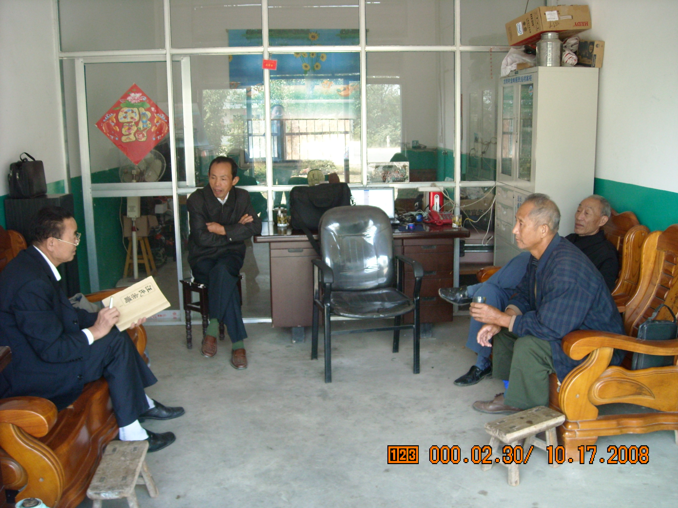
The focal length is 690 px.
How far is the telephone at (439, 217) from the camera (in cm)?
490.1
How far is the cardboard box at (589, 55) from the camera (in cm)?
421.6
